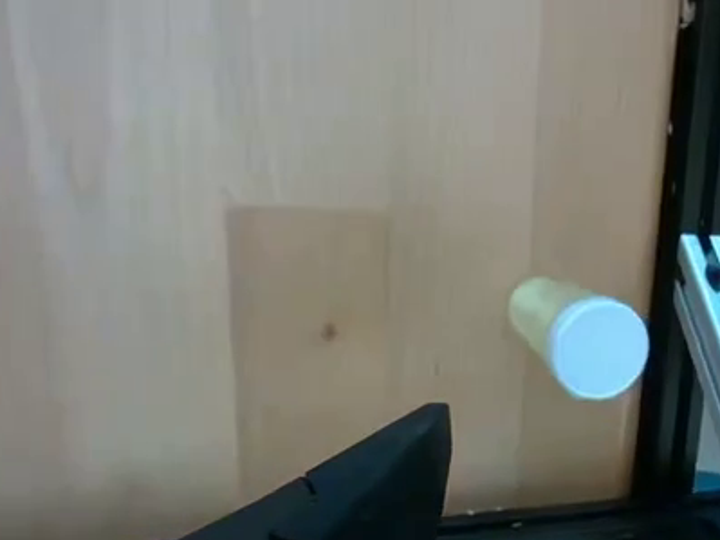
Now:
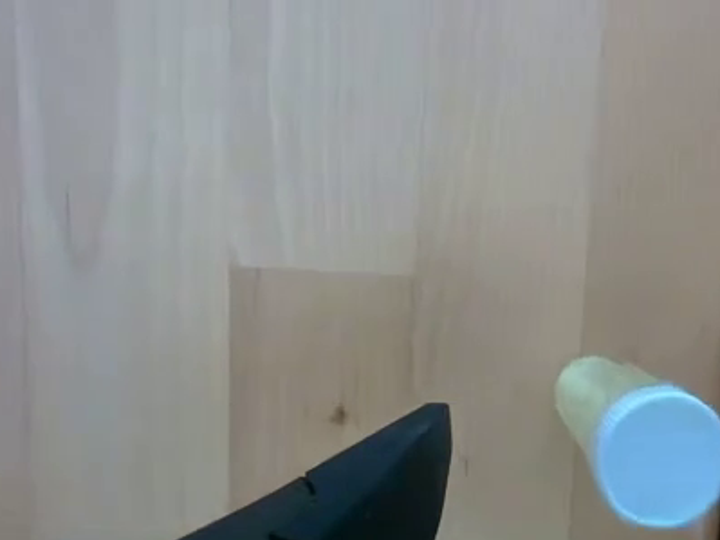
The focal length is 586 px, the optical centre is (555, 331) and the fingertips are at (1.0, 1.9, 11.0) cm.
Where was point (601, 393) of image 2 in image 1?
[548, 306]
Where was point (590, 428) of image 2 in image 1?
[542, 334]
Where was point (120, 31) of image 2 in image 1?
out of view
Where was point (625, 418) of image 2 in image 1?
[570, 324]
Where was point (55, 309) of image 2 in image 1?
[64, 244]
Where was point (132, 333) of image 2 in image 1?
[138, 265]
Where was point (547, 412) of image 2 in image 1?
[503, 322]
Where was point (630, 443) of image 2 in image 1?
[576, 341]
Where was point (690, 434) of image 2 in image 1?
[620, 330]
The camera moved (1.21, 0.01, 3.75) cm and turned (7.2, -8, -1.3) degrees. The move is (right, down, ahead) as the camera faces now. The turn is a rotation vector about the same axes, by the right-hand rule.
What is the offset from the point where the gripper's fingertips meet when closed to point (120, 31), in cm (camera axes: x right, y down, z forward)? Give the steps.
Same point in image 1: out of view, so can't triangulate
Estimated depth ≈ 14.1 cm
Right of the camera ≈ -10.6 cm
Down from the camera ≈ -7.3 cm
From the fingertips = (right, down, depth) - fingertips = (-10.6, -7.3, 14.1) - (1.0, 1.9, 11.0) = (-11.6, -9.2, 3.1) cm
Would closing now pinch that exact spot? no
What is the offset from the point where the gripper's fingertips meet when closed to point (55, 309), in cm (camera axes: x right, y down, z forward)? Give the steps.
Same point in image 1: (64, 244)
Lens distortion: small
Without the rotation = (64, 244) rotated by (-7.2, 8, 1.3) degrees = (195, 314)
Shift in x = 195 - 55 = 140 px
Pixels from centre = 195 - 555 = -360 px
Depth = (focal length × move right - pixels from centre × move ahead) / shift = (586 × 1.21 - (-360) × 3.75) / 140 = (709.06 - (-1350)) / 140 = 2059.06 / 140 = 14.7 cm
Right of the camera ≈ -12.7 cm
Down from the camera ≈ -0.5 cm
From the fingertips = (right, down, depth) - fingertips = (-12.7, -0.5, 14.7) - (1.0, 1.9, 11.0) = (-13.7, -2.4, 3.7) cm
Would closing now pinch that exact spot? no
